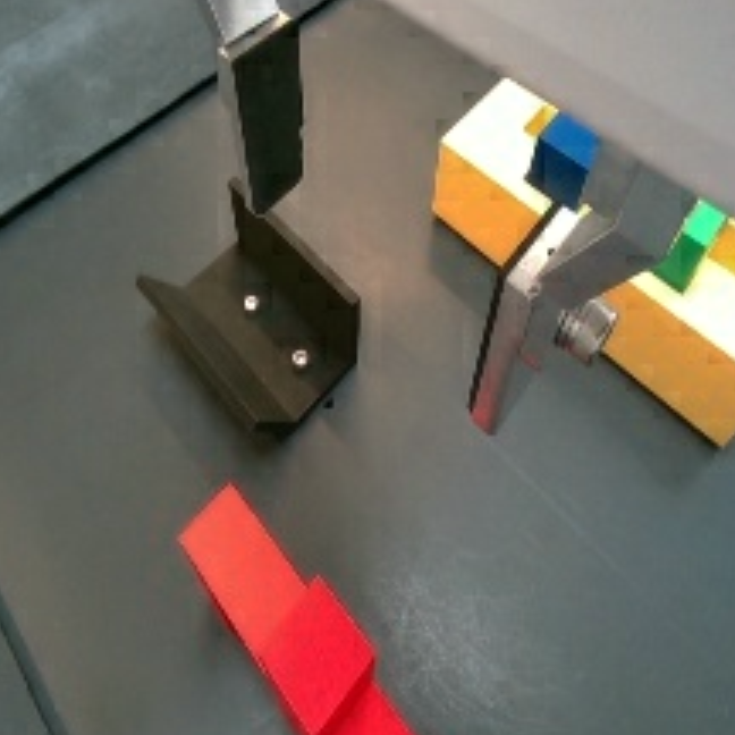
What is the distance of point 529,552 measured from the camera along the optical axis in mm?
305

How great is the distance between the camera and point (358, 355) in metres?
0.363

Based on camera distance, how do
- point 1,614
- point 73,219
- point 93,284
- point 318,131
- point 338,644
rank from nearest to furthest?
point 338,644 < point 1,614 < point 93,284 < point 73,219 < point 318,131

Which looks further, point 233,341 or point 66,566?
point 233,341

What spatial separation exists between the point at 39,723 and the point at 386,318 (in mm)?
268

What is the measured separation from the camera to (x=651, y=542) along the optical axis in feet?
1.018

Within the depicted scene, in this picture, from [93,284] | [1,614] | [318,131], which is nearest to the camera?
[1,614]

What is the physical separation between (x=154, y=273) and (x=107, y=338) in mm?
52

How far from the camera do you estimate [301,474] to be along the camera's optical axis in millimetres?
322

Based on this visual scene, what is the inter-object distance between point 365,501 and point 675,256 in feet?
0.689

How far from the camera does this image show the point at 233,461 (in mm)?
325

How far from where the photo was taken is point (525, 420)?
1.129 feet

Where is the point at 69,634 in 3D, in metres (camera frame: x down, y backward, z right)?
(0.109, -0.276, -0.162)

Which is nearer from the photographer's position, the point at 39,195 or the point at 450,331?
the point at 450,331

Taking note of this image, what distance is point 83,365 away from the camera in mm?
352

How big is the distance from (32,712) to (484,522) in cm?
25.0

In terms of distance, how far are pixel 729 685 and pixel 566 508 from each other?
0.101 m

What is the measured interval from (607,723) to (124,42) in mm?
511

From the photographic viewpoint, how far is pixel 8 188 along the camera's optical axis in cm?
40.5

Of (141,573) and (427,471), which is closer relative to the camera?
(141,573)

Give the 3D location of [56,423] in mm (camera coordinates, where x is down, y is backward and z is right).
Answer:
(27, -332, -202)

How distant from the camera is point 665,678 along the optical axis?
277 millimetres

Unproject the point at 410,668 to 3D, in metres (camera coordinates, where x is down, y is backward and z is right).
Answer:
(0.119, -0.275, 0.022)
